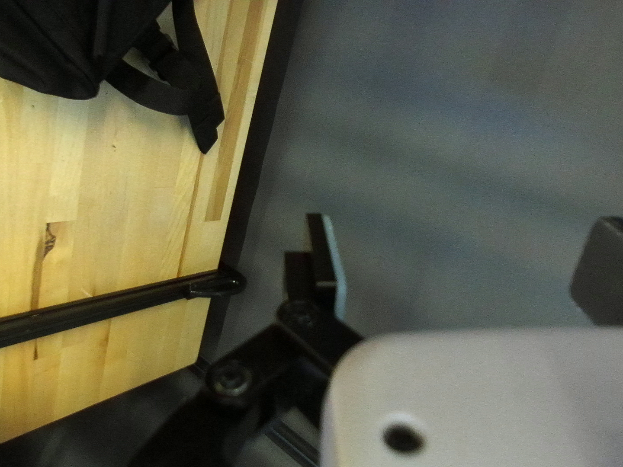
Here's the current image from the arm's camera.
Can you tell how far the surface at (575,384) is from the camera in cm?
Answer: 8.0 centimeters
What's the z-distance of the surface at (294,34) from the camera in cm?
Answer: 68.2 centimeters
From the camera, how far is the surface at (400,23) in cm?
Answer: 60.6 centimeters
